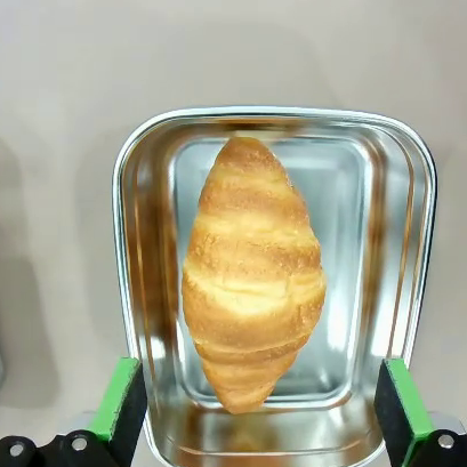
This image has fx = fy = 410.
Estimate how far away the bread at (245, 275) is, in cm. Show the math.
Physical size: about 6.4 cm
Edges: (185, 261), (323, 295)
Apparent size = sqrt((323 - 185)^2 + (295 - 261)^2) = 142 px
Distance from the camera = focal length * physical size / apparent size = 410 * 6.4 / 142 = 18.5 cm
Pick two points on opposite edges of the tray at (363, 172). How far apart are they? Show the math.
Physical size: about 13.0 cm
Edges: (121, 291), (421, 291)
Apparent size = 421 - 121 = 300 px
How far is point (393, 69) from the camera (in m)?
0.189
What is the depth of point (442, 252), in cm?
22.2
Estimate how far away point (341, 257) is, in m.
0.219
